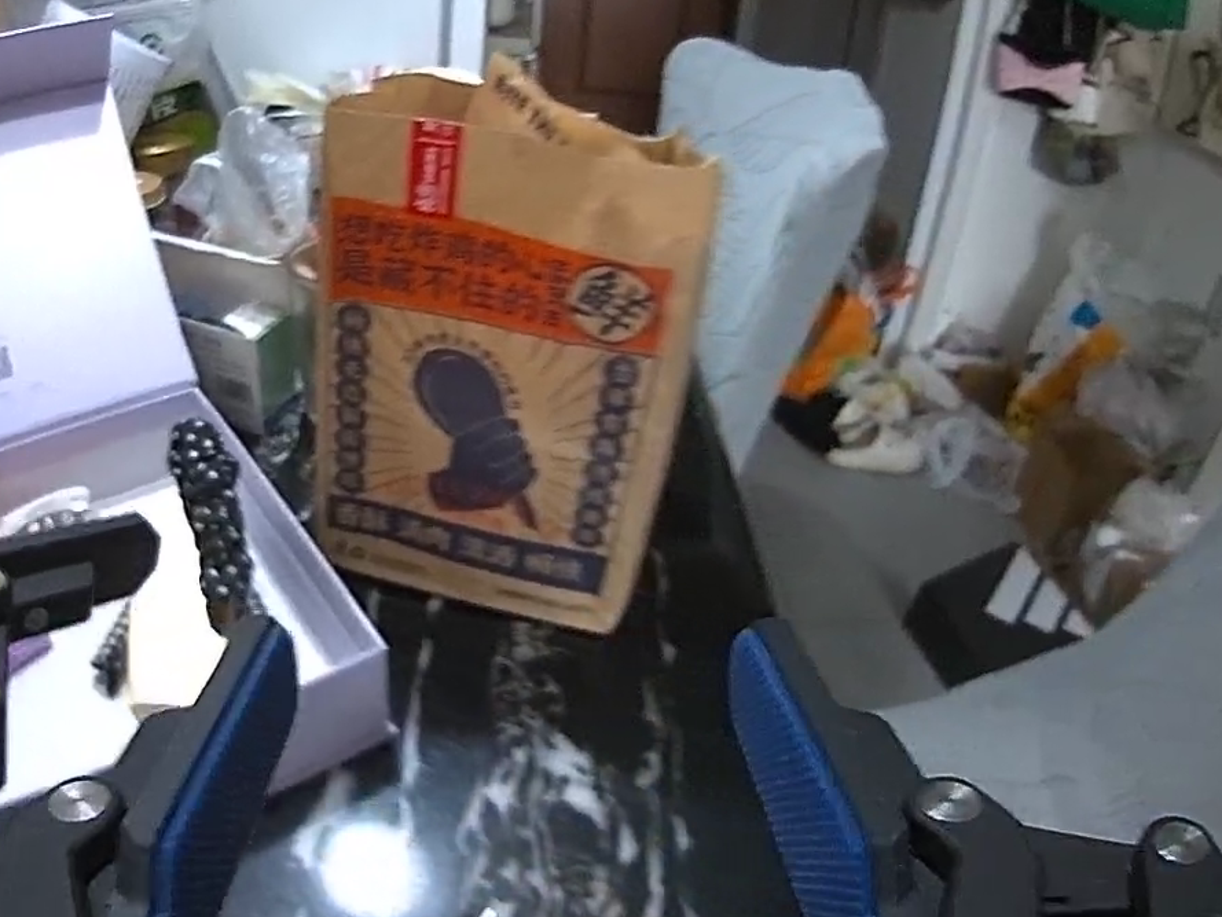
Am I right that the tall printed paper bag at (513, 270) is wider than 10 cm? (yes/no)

Yes.

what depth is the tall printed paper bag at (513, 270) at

32.1 cm.

